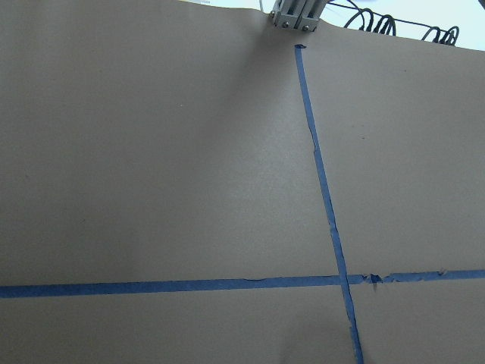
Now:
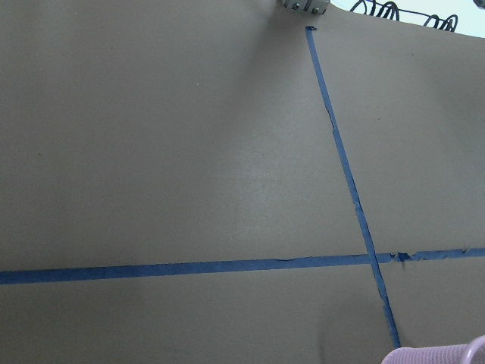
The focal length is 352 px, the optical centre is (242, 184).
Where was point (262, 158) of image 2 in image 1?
[240, 178]
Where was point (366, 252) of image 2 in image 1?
[337, 273]
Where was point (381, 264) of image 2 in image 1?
[352, 285]
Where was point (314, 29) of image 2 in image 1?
[304, 47]
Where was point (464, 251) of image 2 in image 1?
[441, 273]
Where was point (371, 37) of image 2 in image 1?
[363, 54]
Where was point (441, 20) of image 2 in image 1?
[443, 31]
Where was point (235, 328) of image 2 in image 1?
[200, 345]
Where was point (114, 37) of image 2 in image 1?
[103, 60]
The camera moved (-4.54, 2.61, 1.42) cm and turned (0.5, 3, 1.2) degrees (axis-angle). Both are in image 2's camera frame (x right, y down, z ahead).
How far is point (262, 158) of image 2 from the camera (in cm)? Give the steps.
In image 1: (240, 178)
Lens distortion: small
Corrected for the turn = (240, 178) rotated by (-0.5, -3, -1.2) degrees = (221, 181)
Parallax in x = 221 - 262 = -41 px
Pixels from centre = 221 - 242 = -21 px
Depth = (focal length * move right - pixels from centre * move ahead) / parallax = (352 * (-4.54) - (-21) * 1.42) / (-41) = (-1598.08 - (-29.82)) / (-41) = -1568.26 / (-41) = 38.3 cm
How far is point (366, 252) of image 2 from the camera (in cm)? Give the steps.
In image 1: (337, 273)
Lens distortion: small
Corrected for the turn = (337, 273) rotated by (-0.5, -3, -1.2) degrees = (320, 273)
Parallax in x = 320 - 366 = -46 px
Pixels from centre = 320 - 242 = 78 px
Depth = (focal length * move right - pixels from centre * move ahead) / parallax = (352 * (-4.54) - 78 * 1.42) / (-46) = (-1598.08 - 110.76) / (-46) = -1708.84 / (-46) = 37.1 cm
